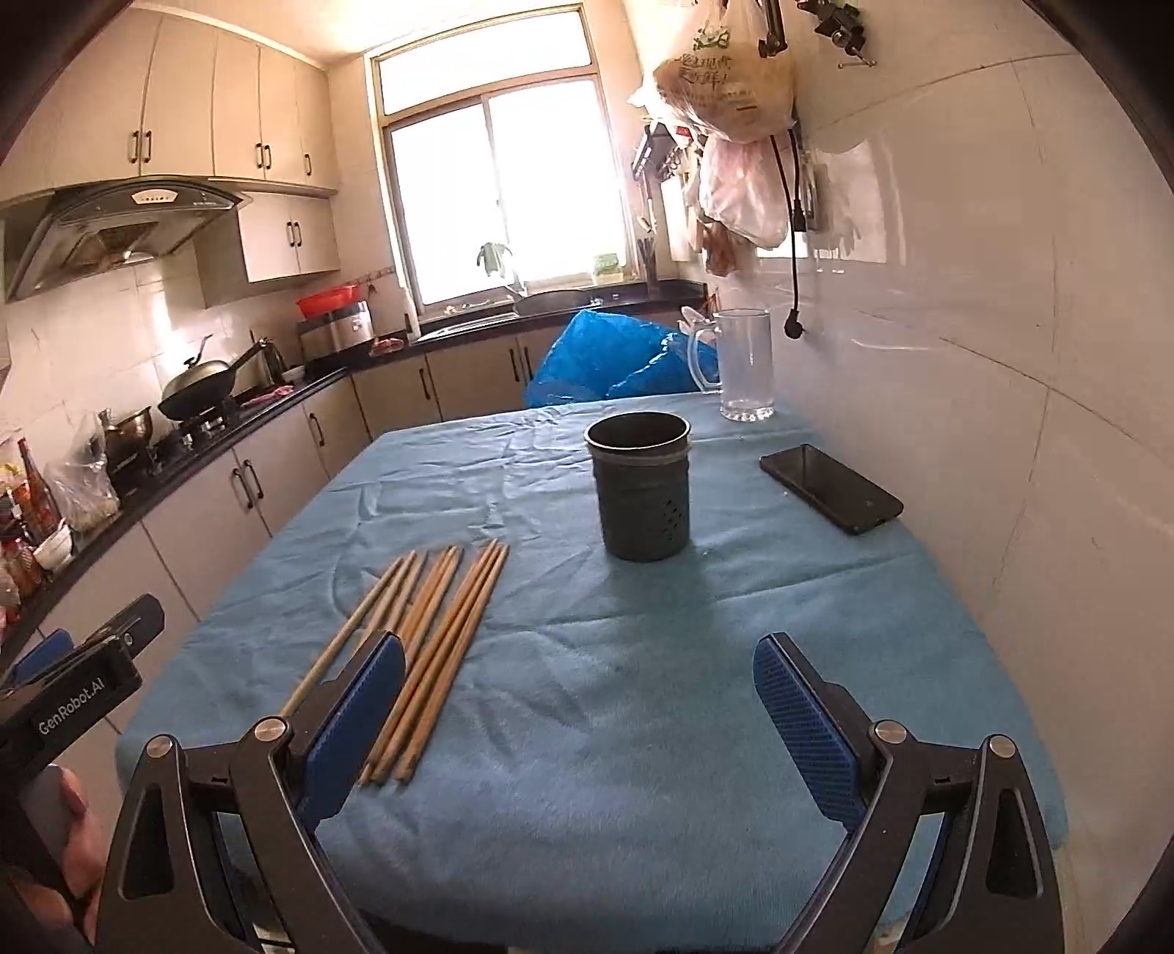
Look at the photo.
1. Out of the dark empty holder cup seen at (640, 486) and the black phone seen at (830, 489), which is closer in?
the dark empty holder cup
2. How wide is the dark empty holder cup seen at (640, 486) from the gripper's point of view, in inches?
2.8 inches
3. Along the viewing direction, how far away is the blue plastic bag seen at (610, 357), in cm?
96.1 centimetres
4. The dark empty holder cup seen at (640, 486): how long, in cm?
12.7 centimetres
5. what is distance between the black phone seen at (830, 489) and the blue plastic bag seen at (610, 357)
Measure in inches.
26.5 inches
